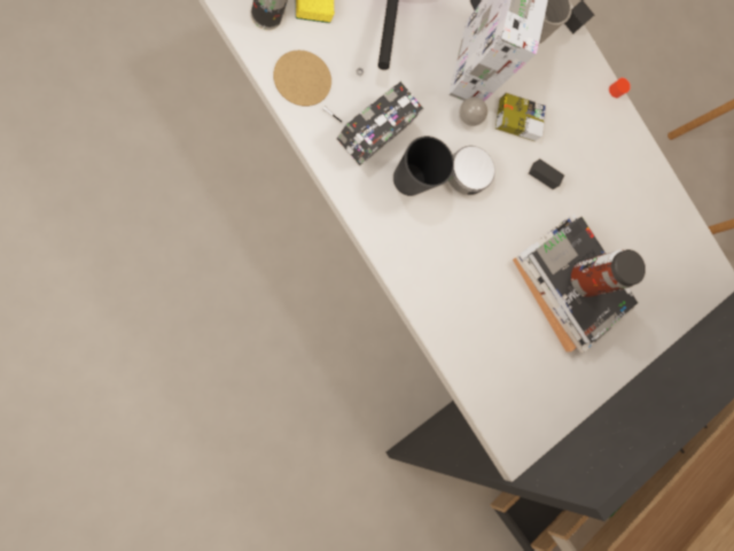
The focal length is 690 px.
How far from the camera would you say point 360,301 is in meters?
1.914

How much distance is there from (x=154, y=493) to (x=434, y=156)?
3.576ft

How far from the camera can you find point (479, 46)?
1.165 m

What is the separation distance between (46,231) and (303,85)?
88.2 centimetres

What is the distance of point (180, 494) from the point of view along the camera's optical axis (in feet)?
5.630

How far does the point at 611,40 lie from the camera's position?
2295mm

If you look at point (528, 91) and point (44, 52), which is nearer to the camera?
point (528, 91)

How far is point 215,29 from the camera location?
1.925 metres

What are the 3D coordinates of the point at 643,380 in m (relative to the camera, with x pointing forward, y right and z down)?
(1.239, 0.506, 0.192)

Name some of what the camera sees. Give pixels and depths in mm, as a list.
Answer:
- cube [578,16]: 1332 mm
- cup [423,165]: 1212 mm
- coaster [302,78]: 1194 mm
- box [496,45]: 1083 mm

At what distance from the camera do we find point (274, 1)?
110.2 centimetres

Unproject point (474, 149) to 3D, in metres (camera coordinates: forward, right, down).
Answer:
(1.227, 0.191, -0.224)

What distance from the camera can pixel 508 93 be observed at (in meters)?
1.272

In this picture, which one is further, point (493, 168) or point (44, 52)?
point (44, 52)

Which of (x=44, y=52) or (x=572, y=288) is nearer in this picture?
(x=572, y=288)

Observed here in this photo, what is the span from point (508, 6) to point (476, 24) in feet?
0.505

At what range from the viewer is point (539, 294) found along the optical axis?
4.047ft

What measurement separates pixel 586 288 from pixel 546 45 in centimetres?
50.6
